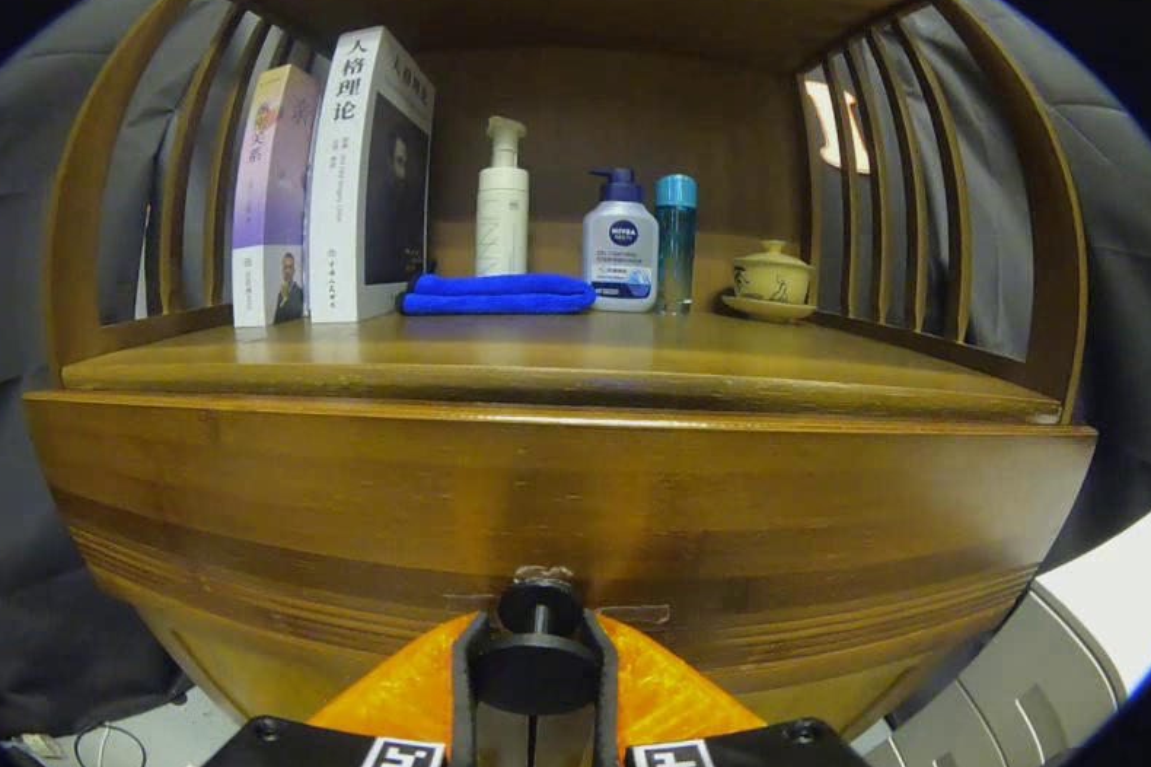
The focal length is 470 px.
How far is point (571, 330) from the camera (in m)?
0.23
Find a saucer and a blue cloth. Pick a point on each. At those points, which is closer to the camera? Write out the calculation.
Saucer: pixel (765, 309), depth ≈ 37.4 cm
Blue cloth: pixel (494, 295), depth ≈ 31.6 cm
Comparison: 31.6 < 37.4
Answer: blue cloth
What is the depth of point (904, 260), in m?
0.28
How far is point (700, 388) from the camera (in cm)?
13.2
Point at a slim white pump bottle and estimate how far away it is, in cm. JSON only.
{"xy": [500, 181], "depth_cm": 34.3}
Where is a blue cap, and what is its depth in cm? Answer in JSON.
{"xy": [675, 193], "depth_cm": 35.1}
